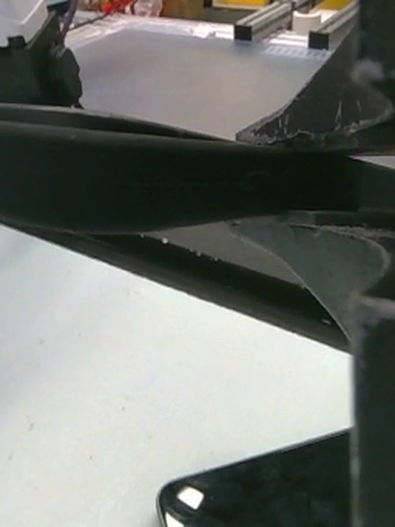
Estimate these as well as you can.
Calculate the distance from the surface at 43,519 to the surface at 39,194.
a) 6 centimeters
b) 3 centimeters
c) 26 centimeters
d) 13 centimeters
c
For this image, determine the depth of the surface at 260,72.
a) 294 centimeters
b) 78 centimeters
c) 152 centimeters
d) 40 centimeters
b
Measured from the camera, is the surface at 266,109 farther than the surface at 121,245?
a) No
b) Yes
b
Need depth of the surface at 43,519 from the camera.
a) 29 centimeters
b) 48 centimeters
a
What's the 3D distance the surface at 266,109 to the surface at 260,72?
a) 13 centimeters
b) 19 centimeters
a
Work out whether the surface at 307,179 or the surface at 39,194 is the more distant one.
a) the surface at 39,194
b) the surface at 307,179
b
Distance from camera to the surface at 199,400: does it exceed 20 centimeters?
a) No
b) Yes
b
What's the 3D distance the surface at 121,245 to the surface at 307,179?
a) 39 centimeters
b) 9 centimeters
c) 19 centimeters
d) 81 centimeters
a
